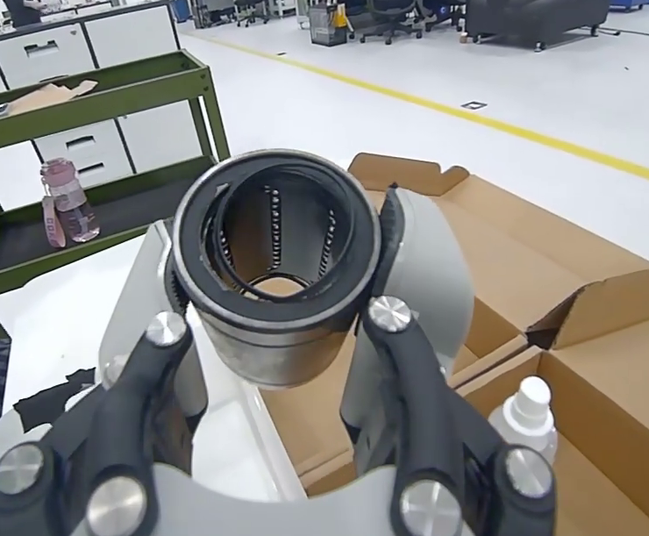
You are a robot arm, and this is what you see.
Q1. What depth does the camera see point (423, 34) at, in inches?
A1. About 159.9 in.

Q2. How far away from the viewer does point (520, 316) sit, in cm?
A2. 37.2 cm or so.

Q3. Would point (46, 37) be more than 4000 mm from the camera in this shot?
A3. No.

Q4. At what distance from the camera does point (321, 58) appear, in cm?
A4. Its depth is about 379.5 cm.

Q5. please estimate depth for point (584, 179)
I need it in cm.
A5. Maybe 174.0 cm.

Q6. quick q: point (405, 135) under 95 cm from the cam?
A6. No.

